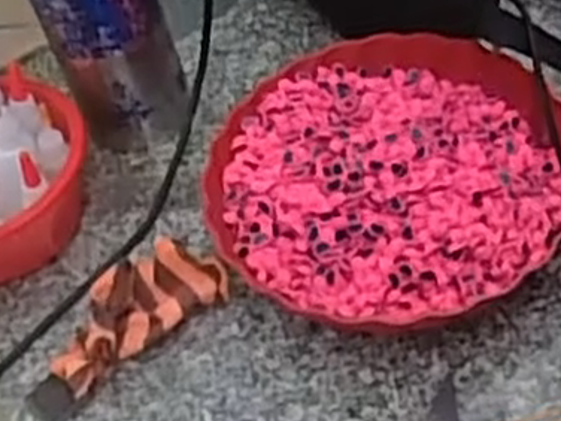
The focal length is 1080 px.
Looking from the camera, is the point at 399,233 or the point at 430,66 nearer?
the point at 399,233

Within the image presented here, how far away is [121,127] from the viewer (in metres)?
0.822

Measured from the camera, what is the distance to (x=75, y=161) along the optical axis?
73.8 centimetres

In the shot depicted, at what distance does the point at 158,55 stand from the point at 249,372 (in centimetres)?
23.8

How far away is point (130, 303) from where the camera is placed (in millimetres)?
707

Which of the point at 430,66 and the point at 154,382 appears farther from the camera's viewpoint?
the point at 430,66

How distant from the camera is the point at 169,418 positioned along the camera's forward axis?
67.5 centimetres

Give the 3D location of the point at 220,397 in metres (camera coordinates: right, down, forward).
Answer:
(-0.036, 0.114, 0.676)

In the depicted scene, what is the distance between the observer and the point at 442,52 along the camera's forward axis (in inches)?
30.56

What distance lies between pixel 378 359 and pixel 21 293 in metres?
0.251

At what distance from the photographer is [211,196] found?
0.734m

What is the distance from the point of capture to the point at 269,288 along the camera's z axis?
69.3 centimetres

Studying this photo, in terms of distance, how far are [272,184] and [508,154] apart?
159mm

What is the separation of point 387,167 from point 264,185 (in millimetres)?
86

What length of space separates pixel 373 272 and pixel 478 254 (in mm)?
66

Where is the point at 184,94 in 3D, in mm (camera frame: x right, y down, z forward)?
(-70, -86, 815)

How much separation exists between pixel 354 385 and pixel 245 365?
72 millimetres

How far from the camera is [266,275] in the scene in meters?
0.693

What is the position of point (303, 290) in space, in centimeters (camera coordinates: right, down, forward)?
(1.5, 5.0, 68.6)

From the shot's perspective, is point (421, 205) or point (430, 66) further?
point (430, 66)

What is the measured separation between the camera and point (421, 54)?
2.562ft
